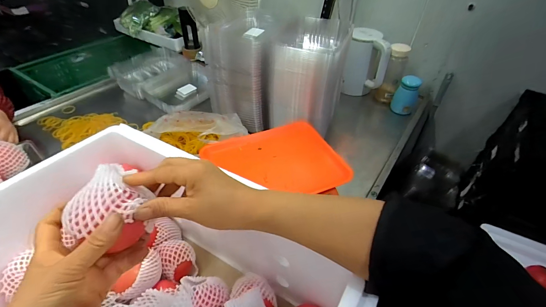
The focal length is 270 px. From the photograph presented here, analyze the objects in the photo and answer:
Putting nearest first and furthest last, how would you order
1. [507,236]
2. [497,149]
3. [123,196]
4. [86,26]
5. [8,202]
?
[123,196]
[8,202]
[507,236]
[497,149]
[86,26]

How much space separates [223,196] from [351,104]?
1034mm

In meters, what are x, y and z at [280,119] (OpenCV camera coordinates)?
(0.021, -0.098, 0.789)

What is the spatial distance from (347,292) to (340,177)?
14.03 inches

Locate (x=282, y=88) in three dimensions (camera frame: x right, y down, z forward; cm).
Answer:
(2.5, -17.2, 71.6)

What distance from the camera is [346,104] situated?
118.8cm

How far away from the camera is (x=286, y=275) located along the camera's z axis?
427 millimetres

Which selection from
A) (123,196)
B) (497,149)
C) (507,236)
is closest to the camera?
(123,196)

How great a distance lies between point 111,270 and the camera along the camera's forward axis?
27.9cm

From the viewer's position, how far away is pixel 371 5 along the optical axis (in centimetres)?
111.6

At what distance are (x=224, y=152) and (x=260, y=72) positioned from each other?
252 millimetres

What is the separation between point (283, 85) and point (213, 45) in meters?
0.22

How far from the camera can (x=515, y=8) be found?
0.79 meters

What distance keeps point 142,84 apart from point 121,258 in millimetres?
859

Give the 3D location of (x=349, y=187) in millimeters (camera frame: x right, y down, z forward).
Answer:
(217, 97, 767)

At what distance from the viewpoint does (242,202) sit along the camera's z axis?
0.26 m

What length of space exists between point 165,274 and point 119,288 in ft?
0.24

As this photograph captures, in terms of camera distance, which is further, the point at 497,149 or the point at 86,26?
the point at 86,26

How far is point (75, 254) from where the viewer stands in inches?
8.55

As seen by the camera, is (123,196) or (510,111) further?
(510,111)

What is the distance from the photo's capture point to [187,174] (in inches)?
10.36

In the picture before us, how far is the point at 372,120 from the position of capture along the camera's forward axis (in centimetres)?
116.2

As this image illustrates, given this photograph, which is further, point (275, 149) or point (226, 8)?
point (226, 8)
